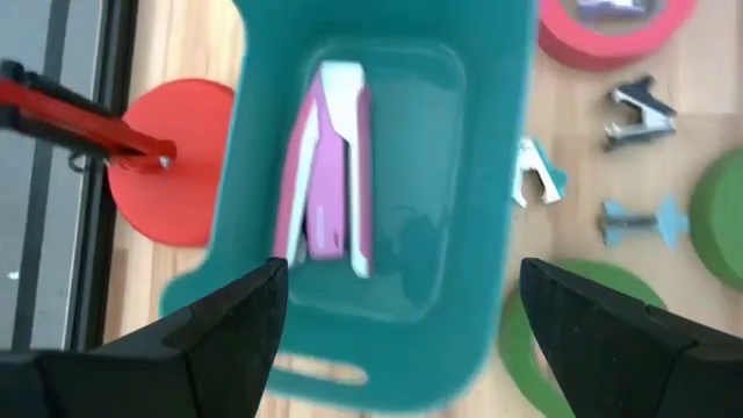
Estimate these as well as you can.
### Does the pink stapler surpass 0.1 m in width?
No

### Camera distance of the teal bin? I need it in m. Digits only.
0.300

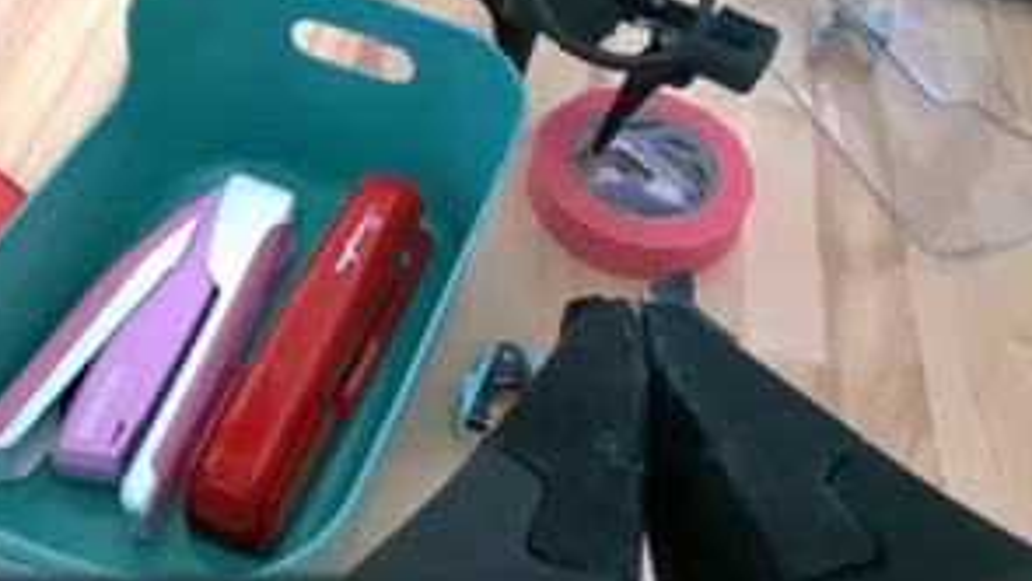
### Does the red stapler located at (302,383) surpass 0.099 m in width?
No

### Camera distance of the pink stapler located at (148,334)? I need it in m. Digits only.
0.470

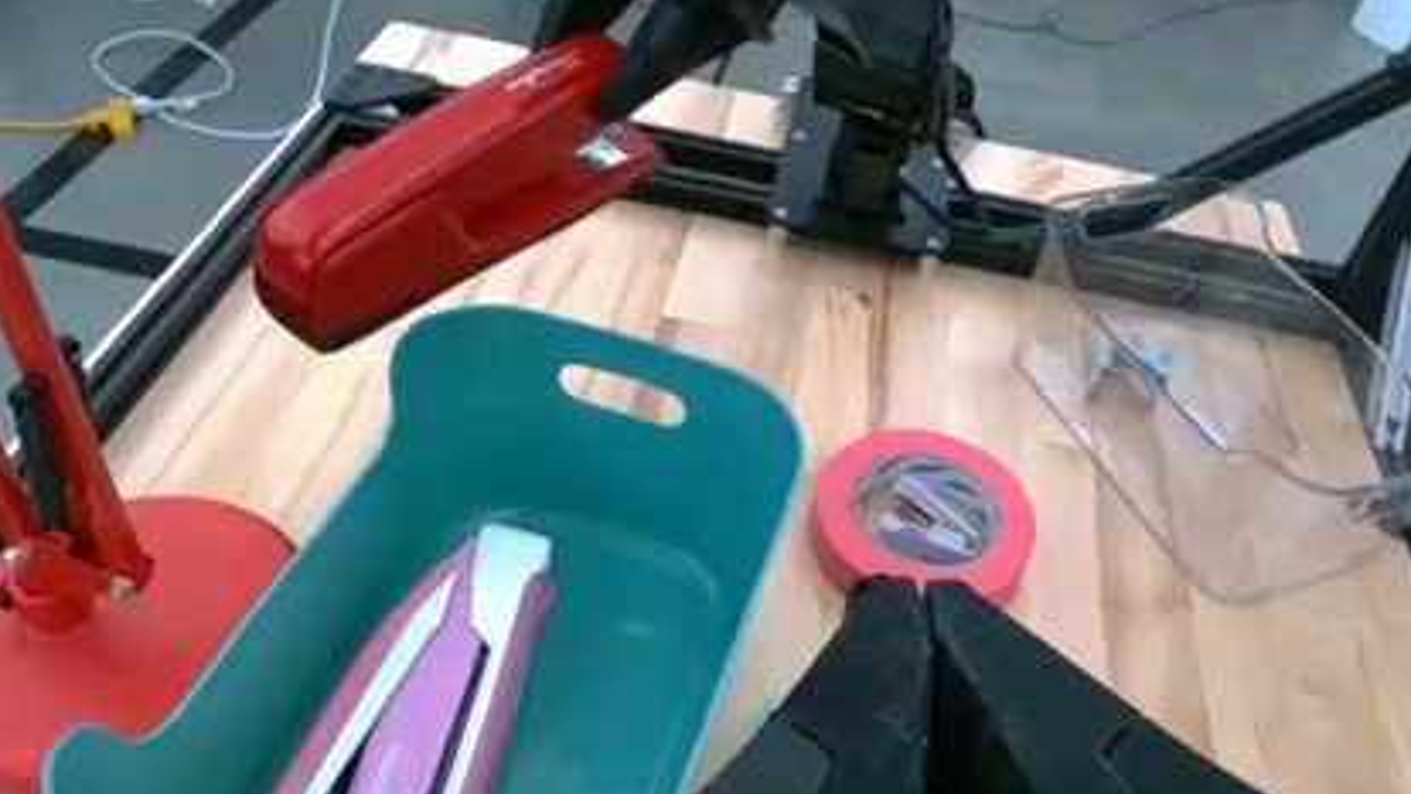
### Camera distance of the pink stapler located at (383,788)? I need it in m. Digits only.
0.418

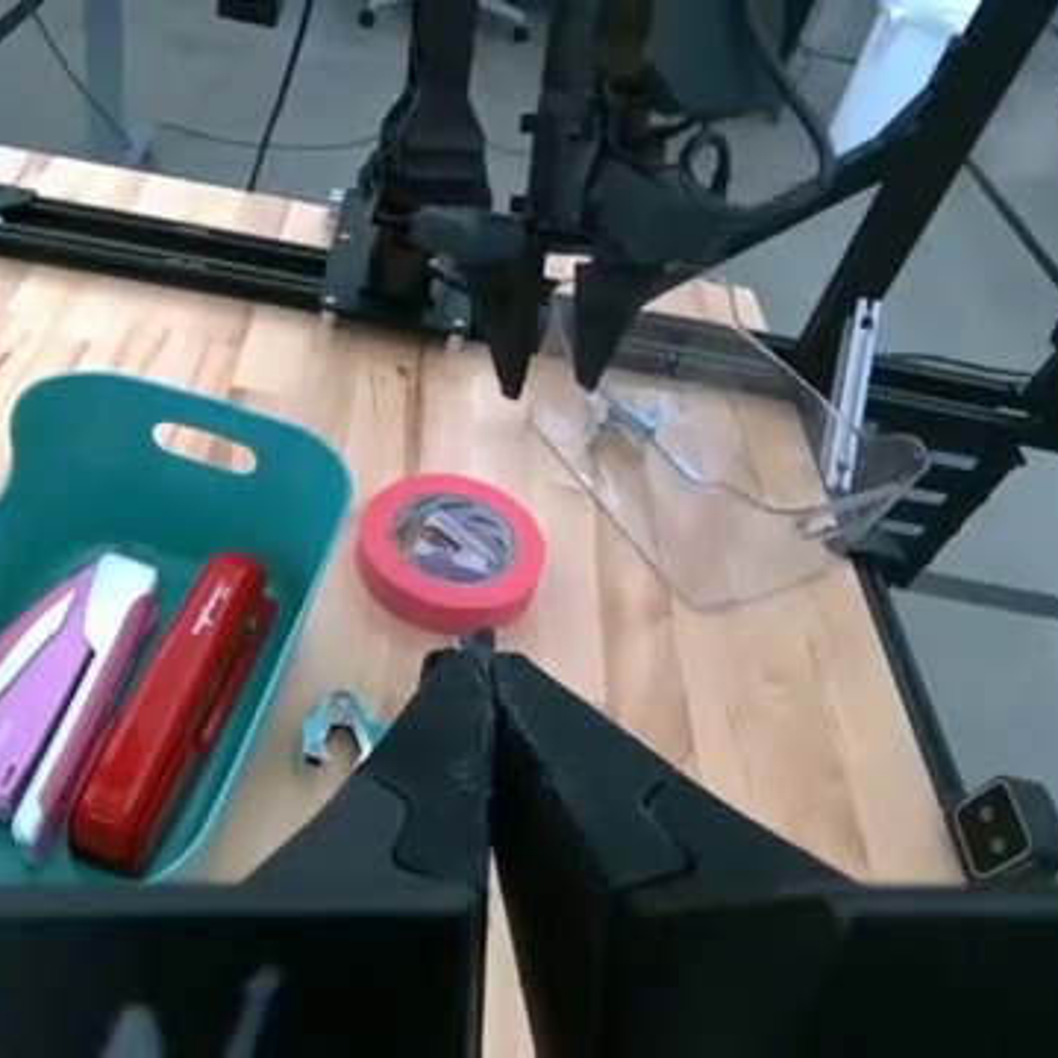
### Camera distance of the pink stapler located at (33,695)? I need it in m. Digits only.
0.462

